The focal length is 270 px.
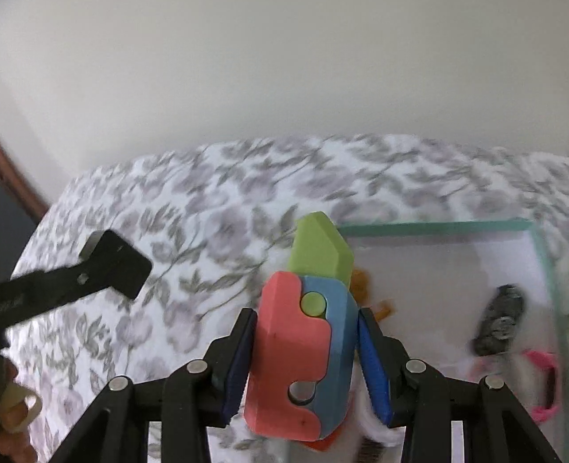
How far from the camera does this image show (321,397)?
0.09m

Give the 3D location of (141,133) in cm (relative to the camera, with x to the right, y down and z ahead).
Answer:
(-32.6, -22.2, 52.9)

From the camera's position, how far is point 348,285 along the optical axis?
0.390ft

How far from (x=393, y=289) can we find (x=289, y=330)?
0.520ft

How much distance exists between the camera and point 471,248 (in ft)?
0.73

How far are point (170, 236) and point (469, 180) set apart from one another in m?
0.40

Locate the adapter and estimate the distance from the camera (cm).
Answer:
[114,264], 13.8 cm

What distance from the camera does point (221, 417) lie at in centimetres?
6.5

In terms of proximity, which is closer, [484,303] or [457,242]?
[484,303]

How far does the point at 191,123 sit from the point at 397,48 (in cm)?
38.3

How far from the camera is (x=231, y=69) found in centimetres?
37.4

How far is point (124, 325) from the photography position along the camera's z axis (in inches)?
11.10

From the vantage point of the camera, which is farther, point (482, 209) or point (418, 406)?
point (482, 209)

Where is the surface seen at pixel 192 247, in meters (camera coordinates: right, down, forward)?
(-0.116, 0.019, 0.328)

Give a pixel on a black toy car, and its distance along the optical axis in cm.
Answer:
(500, 321), 15.2 cm

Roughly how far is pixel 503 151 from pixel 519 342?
0.28 metres

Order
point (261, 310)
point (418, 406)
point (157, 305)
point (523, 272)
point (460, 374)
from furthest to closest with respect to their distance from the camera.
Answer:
point (157, 305) → point (523, 272) → point (460, 374) → point (261, 310) → point (418, 406)

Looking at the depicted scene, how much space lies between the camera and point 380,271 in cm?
24.1

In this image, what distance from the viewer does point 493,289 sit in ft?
0.64
